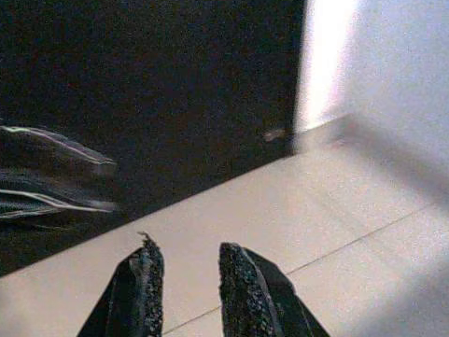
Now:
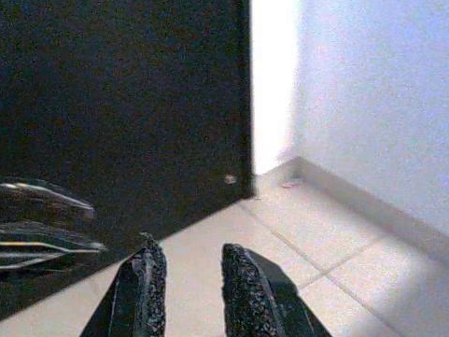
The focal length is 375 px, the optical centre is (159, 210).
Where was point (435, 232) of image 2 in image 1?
out of view
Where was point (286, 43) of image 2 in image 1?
out of view
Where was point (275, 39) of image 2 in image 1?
out of view
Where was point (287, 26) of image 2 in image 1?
out of view
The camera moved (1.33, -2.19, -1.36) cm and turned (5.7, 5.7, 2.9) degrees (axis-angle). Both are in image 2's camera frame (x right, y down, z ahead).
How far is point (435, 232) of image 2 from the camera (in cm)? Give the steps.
Match in image 1: out of view, so can't triangulate
Estimated depth ≈ 92.8 cm
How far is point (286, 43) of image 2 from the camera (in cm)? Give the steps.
Match in image 1: out of view, so can't triangulate
Estimated depth ≈ 101.7 cm
